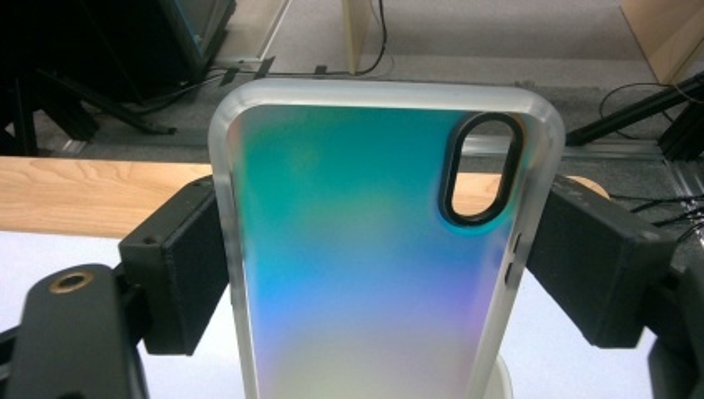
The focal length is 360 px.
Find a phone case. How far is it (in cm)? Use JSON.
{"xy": [374, 250], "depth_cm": 9.0}
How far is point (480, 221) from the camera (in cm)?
8.7
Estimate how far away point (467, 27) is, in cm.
162.1
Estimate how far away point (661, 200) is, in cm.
106.1
